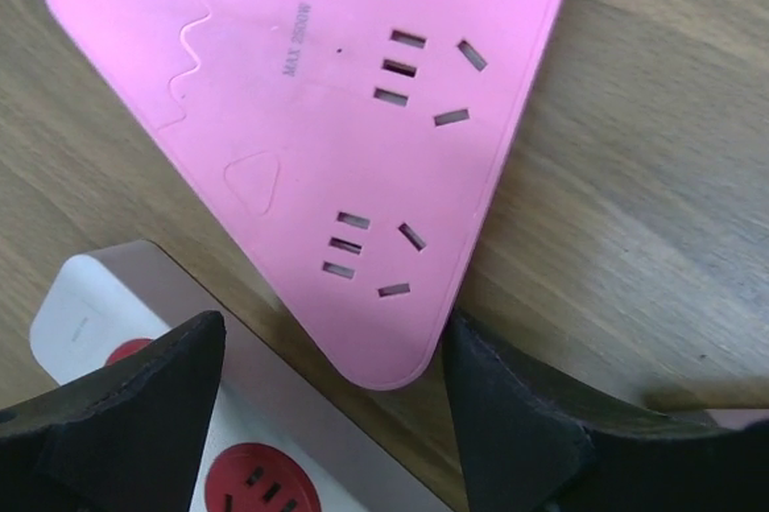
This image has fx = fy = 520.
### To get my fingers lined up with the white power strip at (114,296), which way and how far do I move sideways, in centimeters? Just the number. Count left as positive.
+6.5

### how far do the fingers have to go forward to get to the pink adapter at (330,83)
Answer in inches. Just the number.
0.9

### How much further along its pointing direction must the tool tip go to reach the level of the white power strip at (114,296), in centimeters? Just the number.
0.9

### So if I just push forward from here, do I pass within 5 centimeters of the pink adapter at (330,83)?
No.

